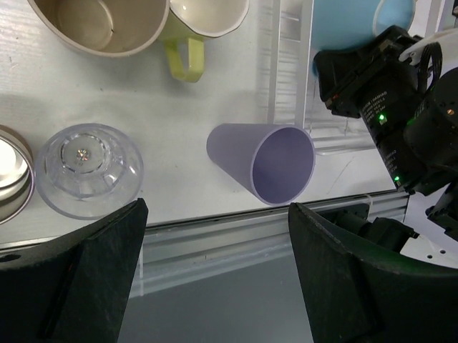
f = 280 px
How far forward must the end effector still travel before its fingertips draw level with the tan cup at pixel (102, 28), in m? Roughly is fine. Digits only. 0.21
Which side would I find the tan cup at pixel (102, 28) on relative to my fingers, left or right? left
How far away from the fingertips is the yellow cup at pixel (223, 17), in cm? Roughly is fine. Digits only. 19
